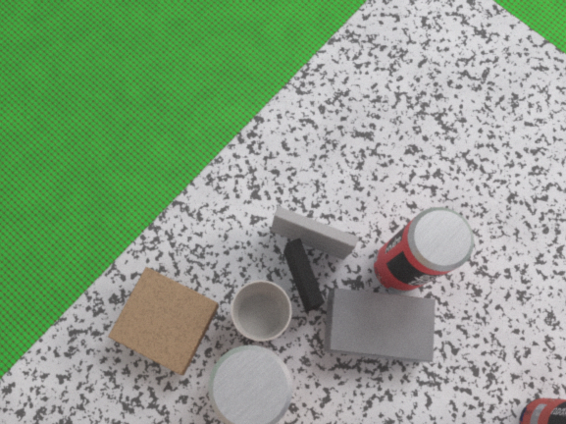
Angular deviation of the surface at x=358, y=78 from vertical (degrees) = 90 degrees
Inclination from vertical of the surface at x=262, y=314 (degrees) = 90 degrees
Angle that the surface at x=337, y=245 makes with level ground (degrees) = 89 degrees
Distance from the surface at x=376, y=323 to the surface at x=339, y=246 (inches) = 3.1in
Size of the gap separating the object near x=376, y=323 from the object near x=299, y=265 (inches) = 0.3in
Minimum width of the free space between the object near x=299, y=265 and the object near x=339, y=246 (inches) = 0.3in
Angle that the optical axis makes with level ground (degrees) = 74 degrees
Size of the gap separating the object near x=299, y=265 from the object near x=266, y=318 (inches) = 0.7in
